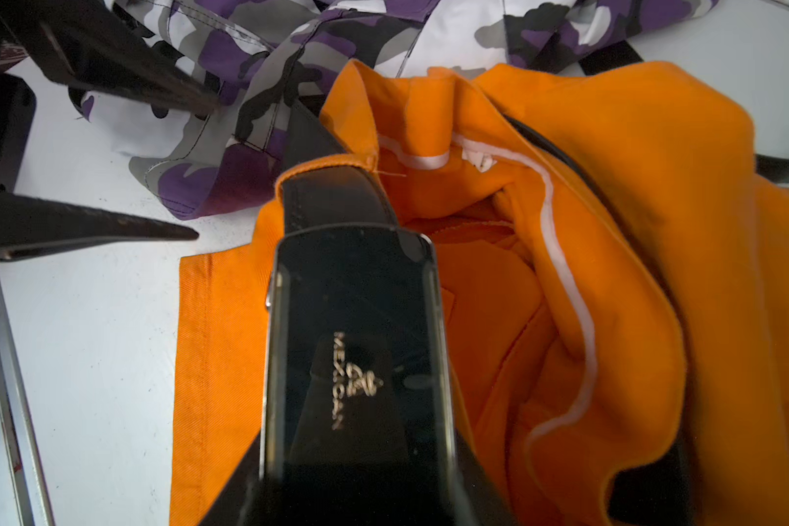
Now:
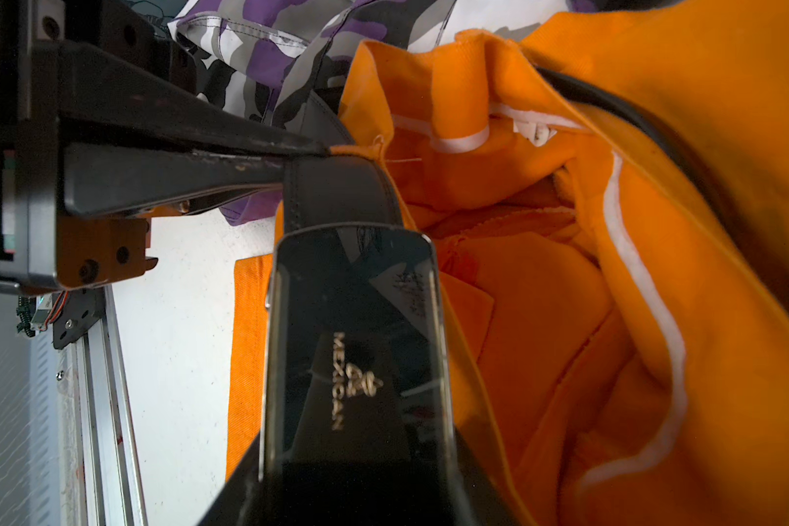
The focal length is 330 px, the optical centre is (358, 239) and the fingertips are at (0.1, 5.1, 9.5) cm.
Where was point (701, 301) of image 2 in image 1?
[609, 294]
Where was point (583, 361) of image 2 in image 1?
[522, 342]
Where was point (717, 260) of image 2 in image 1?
[624, 264]
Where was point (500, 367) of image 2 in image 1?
[461, 349]
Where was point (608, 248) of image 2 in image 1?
[543, 254]
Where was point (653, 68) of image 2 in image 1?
[570, 123]
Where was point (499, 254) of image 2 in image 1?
[458, 257]
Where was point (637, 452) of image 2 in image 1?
[565, 411]
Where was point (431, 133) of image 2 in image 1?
[400, 150]
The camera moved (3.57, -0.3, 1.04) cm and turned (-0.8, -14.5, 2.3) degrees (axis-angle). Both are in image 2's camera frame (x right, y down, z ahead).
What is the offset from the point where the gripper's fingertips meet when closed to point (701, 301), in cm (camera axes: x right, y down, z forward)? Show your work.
Same point in image 1: (609, 294)
Lens distortion: small
With the camera's turn undone = (609, 294) rotated by (0.8, 14.5, -2.3) degrees = (779, 289)
Disparity in x = 779 − 701 = 78 px
Pixels from centre = 779 − 358 = 421 px
Depth = (focal length × move right − pixels from centre × move ahead) / disparity = (330 × 3.57 − 421 × 1.04) / 78 = (1178.1 − 437.84) / 78 = 740.26 / 78 = 9.5 cm
Right of the camera = (x − centre x) × depth / focal length = (701 − 358) × 9.5 / 330 = 9.9 cm
Down from the camera = (y − centre y) × depth / focal length = (301 − 239) × 9.5 / 330 = 1.8 cm
Offset = (right, down, depth) − fingertips = (9.9, 1.8, 9.5) − (0.1, 5.1, 9.5) = (9.8, -3.3, 0.0) cm
Would the fingertips close on that exact spot? no
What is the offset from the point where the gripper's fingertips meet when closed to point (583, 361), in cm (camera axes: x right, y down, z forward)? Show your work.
Same point in image 1: (522, 342)
Lens distortion: small
With the camera's turn undone = (522, 342) rotated by (0.8, 14.5, -2.3) degrees = (648, 346)
Disparity in x = 648 − 583 = 65 px
Pixels from centre = 648 − 358 = 290 px
Depth = (focal length × move right − pixels from centre × move ahead) / disparity = (330 × 3.57 − 290 × 1.04) / 65 = (1178.1 − 301.6) / 65 = 876.5 / 65 = 13.5 cm
Right of the camera ≈ 9.2 cm
Down from the camera ≈ 4.7 cm
Offset = (right, down, depth) − fingertips = (9.2, 4.7, 13.5) − (0.1, 5.1, 9.5) = (9.1, -0.4, 4.0) cm
Would the fingertips close on that exact spot? no
